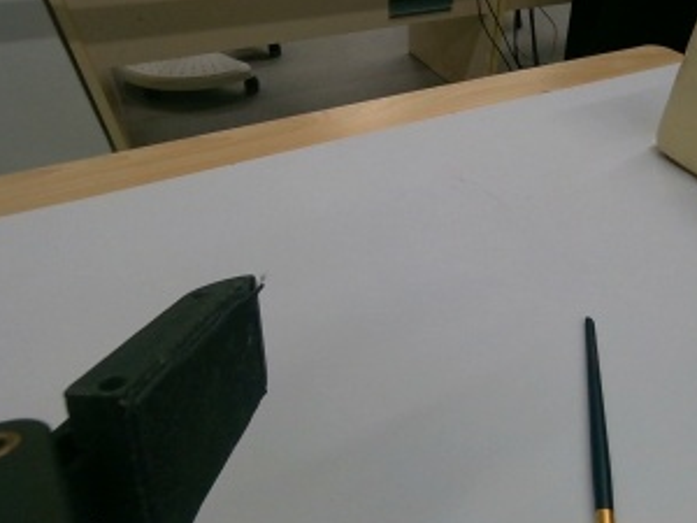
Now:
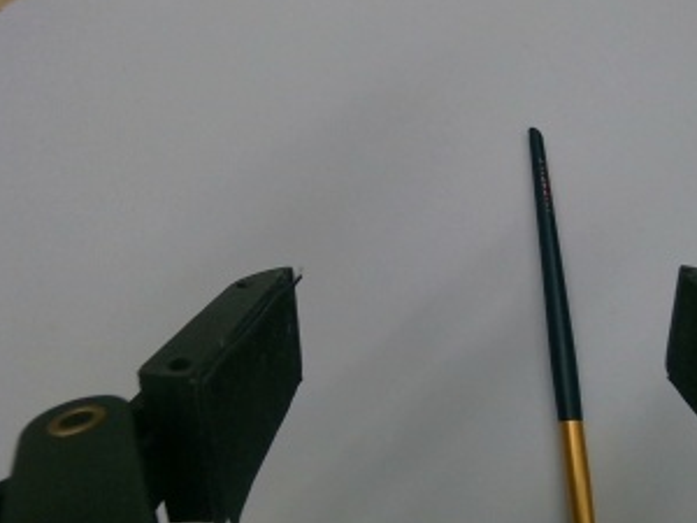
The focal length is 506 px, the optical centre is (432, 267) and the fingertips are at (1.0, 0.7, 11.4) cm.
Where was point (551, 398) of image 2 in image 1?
[590, 494]
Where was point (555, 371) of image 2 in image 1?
[595, 470]
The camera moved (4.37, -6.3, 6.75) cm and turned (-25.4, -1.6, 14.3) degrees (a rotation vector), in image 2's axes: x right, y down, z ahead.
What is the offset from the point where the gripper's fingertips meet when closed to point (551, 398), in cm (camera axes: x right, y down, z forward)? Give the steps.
In image 1: (590, 494)
Lens distortion: small
Corrected for the turn = (590, 494) rotated by (25.4, 1.6, -14.3) degrees = (615, 215)
Shift in y = 215 − 398 = -183 px
Pixels from centre = 215 − 267 = -52 px
Depth = (focal length × move down − pixels from centre × move ahead) / shift = (506 × (-6.3) − (-52) × 6.75) / (-183) = (-3187.8 − (-351)) / (-183) = -2836.8 / (-183) = 15.5 cm
Right of the camera = (x − centre x) × depth / focal length = (551 − 432) × 15.5 / 506 = 3.6 cm
Down from the camera = (y − centre y) × depth / focal length = (398 − 267) × 15.5 / 506 = 4.0 cm
Offset = (right, down, depth) − fingertips = (3.6, 4.0, 15.5) − (1.0, 0.7, 11.4) = (2.6, 3.3, 4.1) cm
Would the fingertips close on that exact spot? no
